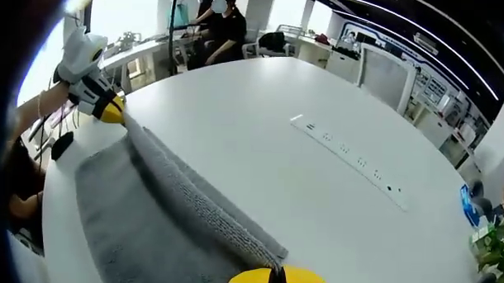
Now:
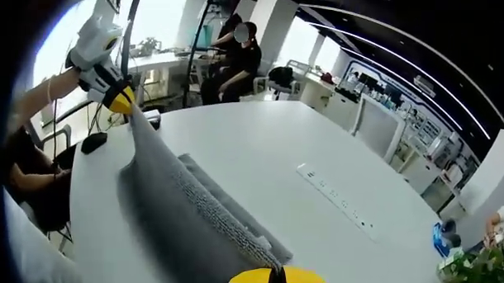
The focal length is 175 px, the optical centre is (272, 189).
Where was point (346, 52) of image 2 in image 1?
[339, 14]
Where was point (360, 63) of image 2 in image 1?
[355, 24]
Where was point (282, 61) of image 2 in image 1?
[271, 28]
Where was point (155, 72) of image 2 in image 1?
[140, 63]
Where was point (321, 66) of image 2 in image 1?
[315, 30]
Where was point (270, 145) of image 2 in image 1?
[255, 99]
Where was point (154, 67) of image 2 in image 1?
[135, 57]
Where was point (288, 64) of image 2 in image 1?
[279, 29]
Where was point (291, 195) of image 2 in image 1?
[284, 156]
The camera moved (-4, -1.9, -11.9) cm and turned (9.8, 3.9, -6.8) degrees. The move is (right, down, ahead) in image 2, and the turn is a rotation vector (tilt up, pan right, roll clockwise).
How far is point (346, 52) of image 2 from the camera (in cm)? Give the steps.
In image 1: (339, 14)
Lens distortion: too large to triangulate
Depth by eye: about 467.9 cm
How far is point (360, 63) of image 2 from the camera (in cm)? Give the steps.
In image 1: (355, 24)
Lens distortion: too large to triangulate
Depth by eye: about 460.5 cm
